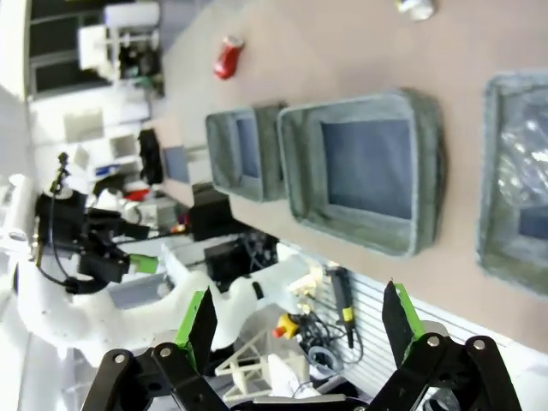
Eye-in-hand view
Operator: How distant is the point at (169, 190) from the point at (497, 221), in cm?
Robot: About 223 cm.
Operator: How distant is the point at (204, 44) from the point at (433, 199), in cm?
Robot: About 346 cm.
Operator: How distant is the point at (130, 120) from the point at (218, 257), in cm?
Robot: About 442 cm.
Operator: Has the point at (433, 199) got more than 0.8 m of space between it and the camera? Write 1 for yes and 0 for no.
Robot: 0
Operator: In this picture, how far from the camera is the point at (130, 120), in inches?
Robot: Somewhere near 230 in.
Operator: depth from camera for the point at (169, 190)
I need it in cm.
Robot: About 228 cm from the camera.
